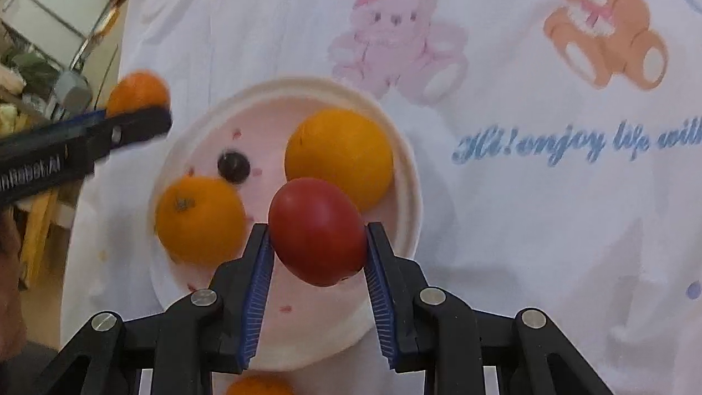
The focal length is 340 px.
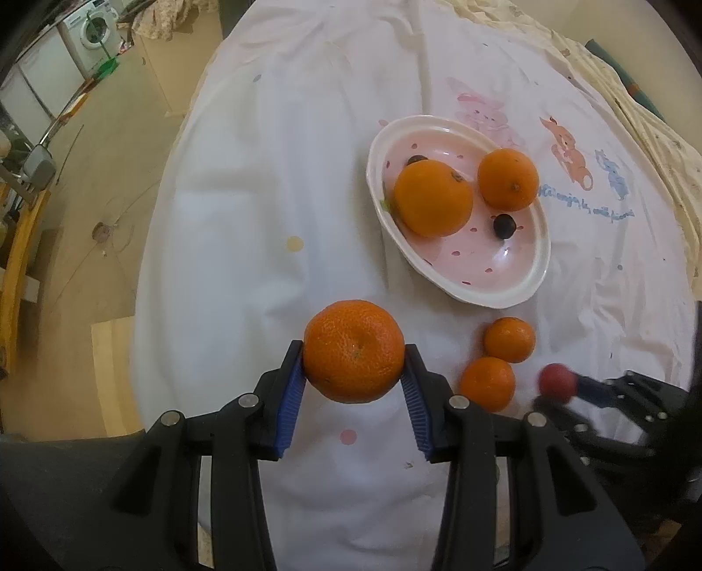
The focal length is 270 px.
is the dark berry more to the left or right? Right.
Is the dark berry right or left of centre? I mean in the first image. Left.
